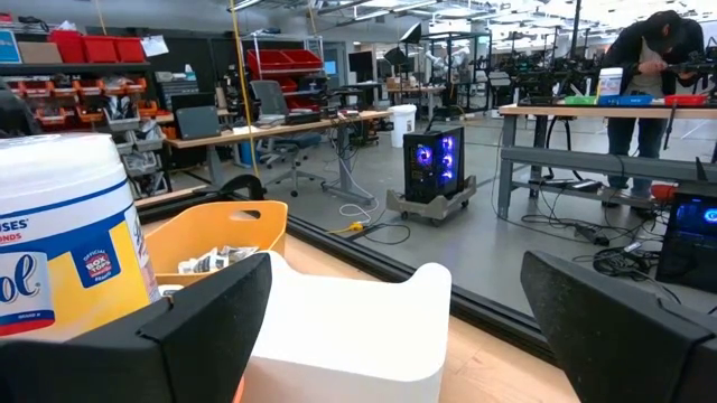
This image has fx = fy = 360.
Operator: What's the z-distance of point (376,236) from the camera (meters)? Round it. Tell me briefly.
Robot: Depth: 2.7 m.
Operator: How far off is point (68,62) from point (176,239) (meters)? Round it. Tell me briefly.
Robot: Looks like 2.7 m.
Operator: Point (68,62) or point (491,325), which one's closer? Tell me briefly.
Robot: Should be point (491,325).
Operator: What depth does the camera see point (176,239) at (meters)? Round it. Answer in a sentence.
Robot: Its depth is about 0.5 m.
